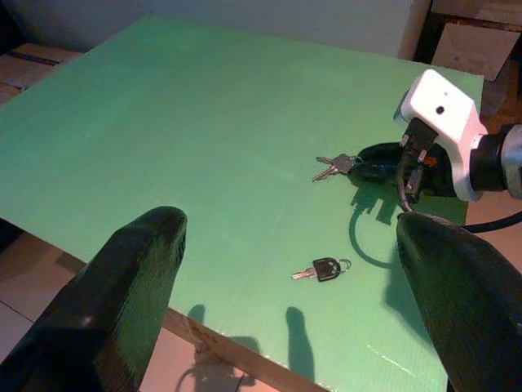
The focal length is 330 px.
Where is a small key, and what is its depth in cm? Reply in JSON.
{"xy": [325, 269], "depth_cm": 29.3}
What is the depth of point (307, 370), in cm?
24.9
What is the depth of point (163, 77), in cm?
49.9
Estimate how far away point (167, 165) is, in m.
0.38
